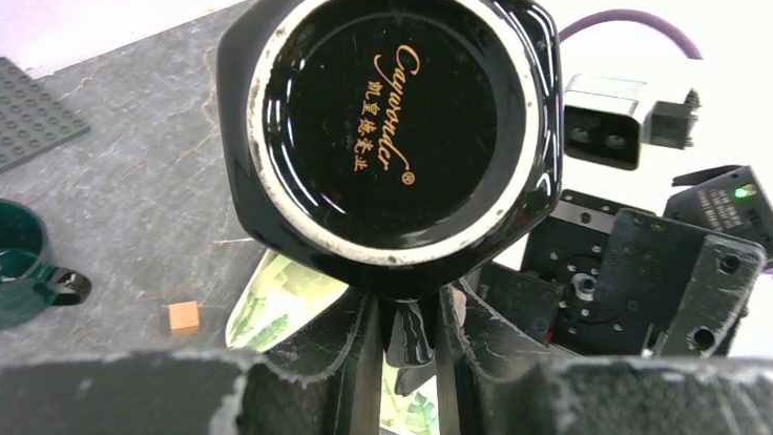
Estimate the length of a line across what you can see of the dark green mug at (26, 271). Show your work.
Physical size ≈ 9.8 cm
Edges: (26, 208), (26, 320)
Apparent size = 320 − 208 = 112 px
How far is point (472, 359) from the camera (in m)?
0.07
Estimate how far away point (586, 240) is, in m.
0.24
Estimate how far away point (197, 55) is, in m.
0.65
